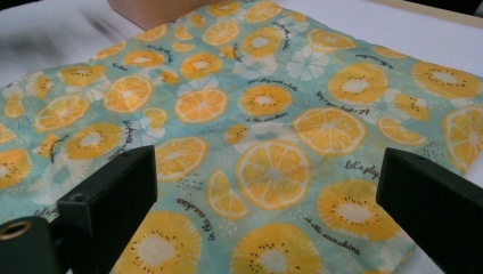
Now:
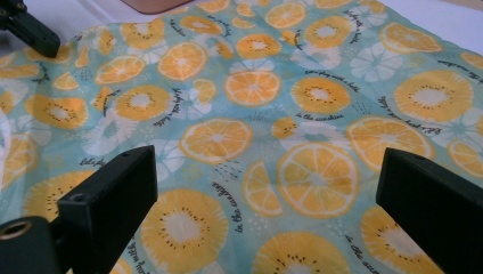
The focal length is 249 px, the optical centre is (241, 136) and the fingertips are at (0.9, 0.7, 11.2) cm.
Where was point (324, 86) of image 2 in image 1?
[266, 92]
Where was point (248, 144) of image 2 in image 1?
[205, 154]
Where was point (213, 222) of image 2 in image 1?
[185, 237]
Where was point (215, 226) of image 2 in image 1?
[188, 240]
